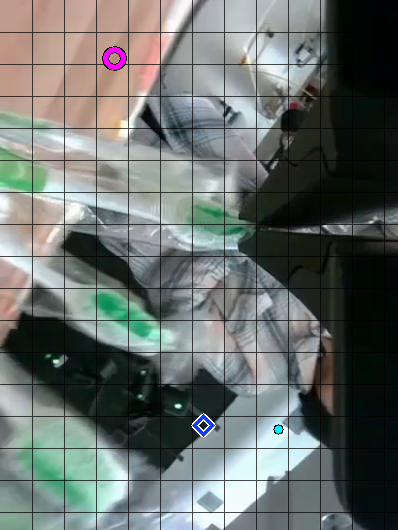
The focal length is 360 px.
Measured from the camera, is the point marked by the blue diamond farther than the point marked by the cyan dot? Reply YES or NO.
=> NO.
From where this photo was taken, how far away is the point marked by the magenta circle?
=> 1.0 ft.
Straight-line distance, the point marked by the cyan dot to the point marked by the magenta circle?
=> 13.2 ft.
